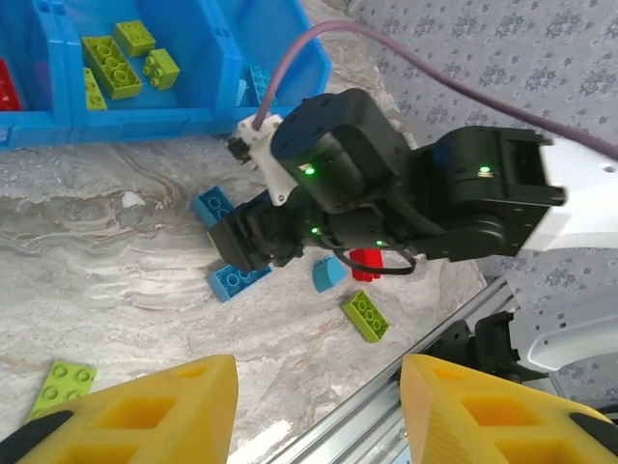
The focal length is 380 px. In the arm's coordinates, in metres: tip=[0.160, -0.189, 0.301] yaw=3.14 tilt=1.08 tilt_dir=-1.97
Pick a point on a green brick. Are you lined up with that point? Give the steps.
Green brick: pixel (106, 60)
Where the gripper would land if it went straight down: (107, 416)
Offset right in the image ~ -0.088 m
Offset up in the image ~ 0.332 m
Image right, in the arm's axes = (cos(yaw), sin(yaw)) = (cos(3.14), sin(3.14)) = (-1.000, 0.002)
Image up, in the arm's axes = (-sin(yaw), cos(yaw)) = (-0.002, -1.000)
Move = offset right * image right + offset up * image up = -0.088 * (-1.000, 0.002) + 0.332 * (-0.002, -1.000) = (0.087, -0.332) m
New position = tip + move = (0.160, -0.189) + (0.087, -0.332) = (0.247, -0.521) m
Distance to move = sqrt(0.087**2 + (-0.332)**2) = 0.343 m
Lined up (within 0.02 m)? 0.343 >= 0.02, so no
